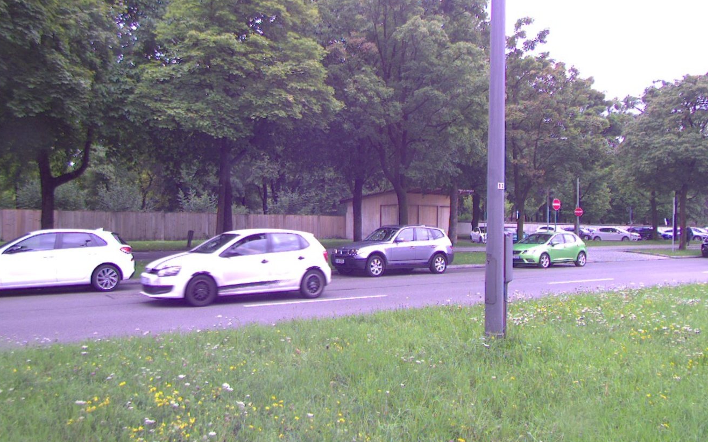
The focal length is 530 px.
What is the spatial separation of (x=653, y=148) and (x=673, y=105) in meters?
3.42

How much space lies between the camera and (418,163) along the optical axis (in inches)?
855

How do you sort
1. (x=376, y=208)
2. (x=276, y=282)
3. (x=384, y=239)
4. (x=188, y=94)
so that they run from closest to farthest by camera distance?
(x=276, y=282) → (x=188, y=94) → (x=384, y=239) → (x=376, y=208)

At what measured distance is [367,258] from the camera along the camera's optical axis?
1681cm

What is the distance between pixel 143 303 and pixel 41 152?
585 inches

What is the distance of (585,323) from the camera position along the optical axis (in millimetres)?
6878

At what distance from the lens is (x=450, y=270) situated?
18.1 meters

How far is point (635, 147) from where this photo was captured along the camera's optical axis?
1433 inches

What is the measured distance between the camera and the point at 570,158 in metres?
25.0

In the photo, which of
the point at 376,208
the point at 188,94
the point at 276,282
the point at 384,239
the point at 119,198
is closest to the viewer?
the point at 276,282

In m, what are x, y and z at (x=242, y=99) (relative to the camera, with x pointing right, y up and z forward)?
(-3.31, 3.44, 15.40)

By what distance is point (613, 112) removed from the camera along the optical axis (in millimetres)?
47001

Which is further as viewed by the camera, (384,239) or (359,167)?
(359,167)

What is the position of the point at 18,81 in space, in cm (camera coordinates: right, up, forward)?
(-871, 348, 1299)

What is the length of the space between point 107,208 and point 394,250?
22.0 metres

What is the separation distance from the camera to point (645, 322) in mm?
6763

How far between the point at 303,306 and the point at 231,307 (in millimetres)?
1255

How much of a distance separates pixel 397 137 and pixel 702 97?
21136mm

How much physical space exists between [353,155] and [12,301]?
19.7 metres

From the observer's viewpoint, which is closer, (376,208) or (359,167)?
(359,167)

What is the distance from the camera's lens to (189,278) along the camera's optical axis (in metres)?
10.1

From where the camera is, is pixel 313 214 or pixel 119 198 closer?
pixel 119 198

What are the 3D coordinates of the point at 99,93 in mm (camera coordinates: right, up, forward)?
(-8563, 4121, 17117)
